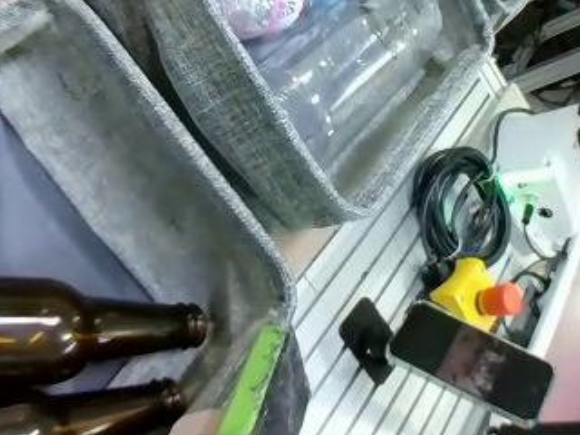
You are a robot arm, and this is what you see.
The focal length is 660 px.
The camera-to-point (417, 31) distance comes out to 0.51 meters.
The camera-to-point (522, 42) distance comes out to 2.24 meters.
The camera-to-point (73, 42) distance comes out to 0.33 meters.
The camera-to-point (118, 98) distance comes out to 0.34 meters.
